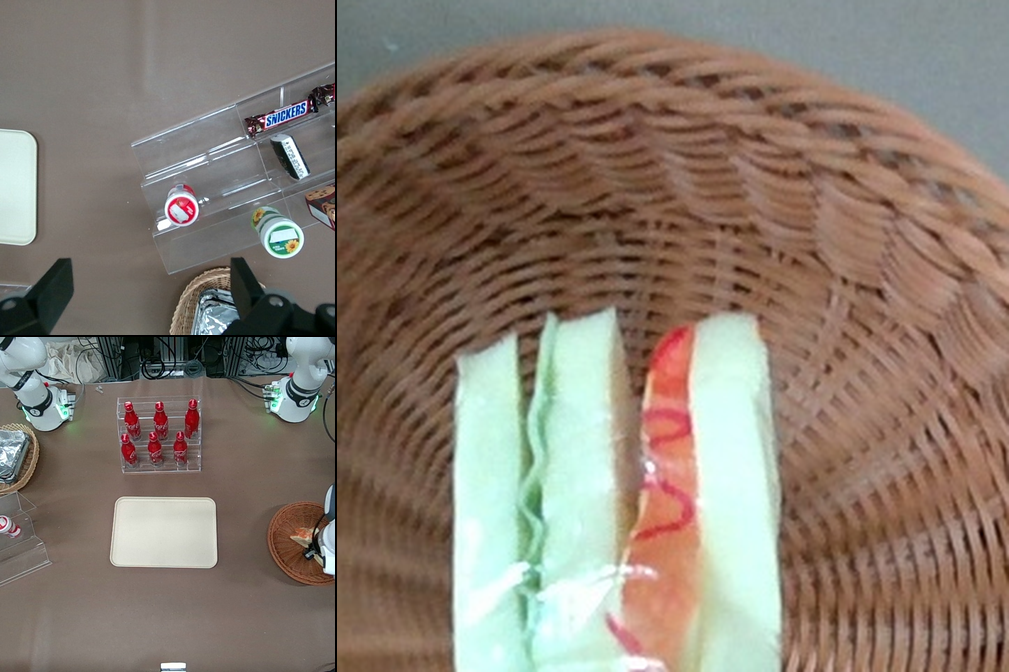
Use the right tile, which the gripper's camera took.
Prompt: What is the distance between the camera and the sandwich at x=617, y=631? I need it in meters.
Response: 0.118

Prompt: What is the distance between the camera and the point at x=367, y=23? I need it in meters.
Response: 0.288

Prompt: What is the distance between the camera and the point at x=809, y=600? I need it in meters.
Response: 0.250

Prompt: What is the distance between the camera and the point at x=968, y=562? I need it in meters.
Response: 0.240

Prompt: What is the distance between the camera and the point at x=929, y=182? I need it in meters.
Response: 0.198

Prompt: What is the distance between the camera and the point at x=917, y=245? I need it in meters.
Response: 0.208

